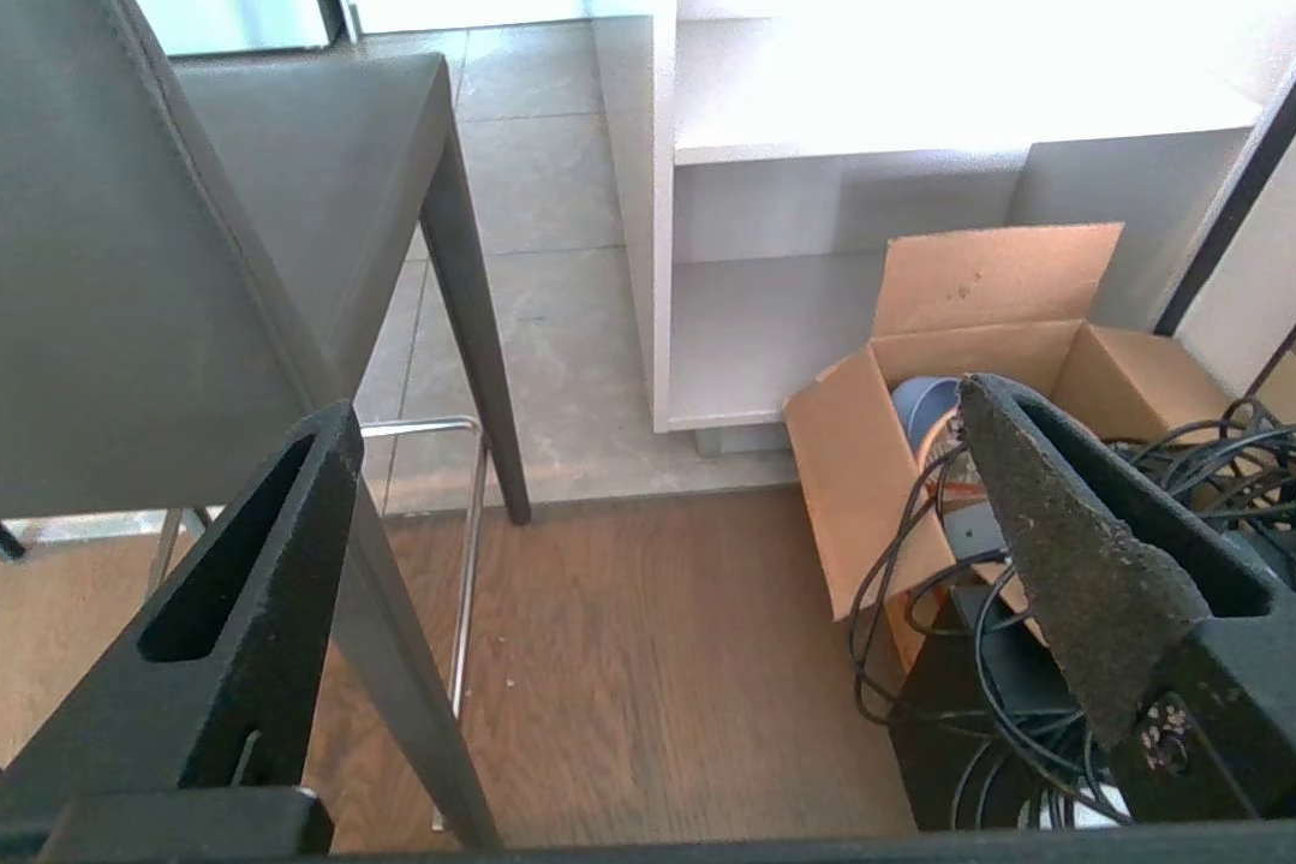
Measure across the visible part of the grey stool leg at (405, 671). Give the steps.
Real size ≈ 3.9 cm
Endpoints: (366, 686), (433, 661)
Apparent size = sqrt((433 - 366)^2 + (686 - 661)^2) = 72 px
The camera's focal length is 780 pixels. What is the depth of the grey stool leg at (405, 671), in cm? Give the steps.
Depth = focal length * real size / apparent size = 780 * 3.9 / 72 = 42.2 cm
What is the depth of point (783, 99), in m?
0.726
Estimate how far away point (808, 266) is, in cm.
113.6
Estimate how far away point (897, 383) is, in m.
0.883
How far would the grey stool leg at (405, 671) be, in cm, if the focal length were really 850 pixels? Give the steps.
Depth = focal length * real size / apparent size = 850 * 3.9 / 72 = 46.0 cm
